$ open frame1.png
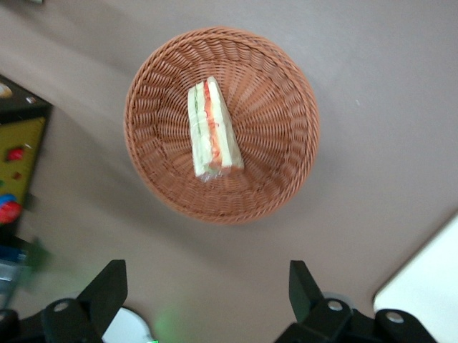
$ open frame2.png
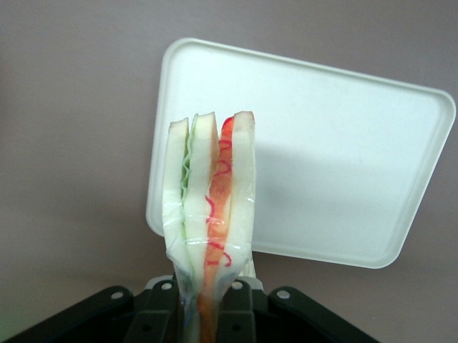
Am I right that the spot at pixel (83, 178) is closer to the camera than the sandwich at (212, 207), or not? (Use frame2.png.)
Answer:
no
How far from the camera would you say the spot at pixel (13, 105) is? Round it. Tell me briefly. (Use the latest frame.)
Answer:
Close to 35 centimetres.
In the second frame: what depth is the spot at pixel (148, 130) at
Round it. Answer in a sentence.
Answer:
It's 36 centimetres away.
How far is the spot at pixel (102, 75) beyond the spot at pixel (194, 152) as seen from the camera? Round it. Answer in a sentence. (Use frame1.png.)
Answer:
My estimate is 9 centimetres.
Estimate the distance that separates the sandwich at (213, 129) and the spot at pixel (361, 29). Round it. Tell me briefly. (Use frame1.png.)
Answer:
Roughly 25 centimetres.
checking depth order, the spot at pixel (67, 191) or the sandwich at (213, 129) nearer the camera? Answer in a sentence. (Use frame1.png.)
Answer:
Pretty sure it's the sandwich at (213, 129).
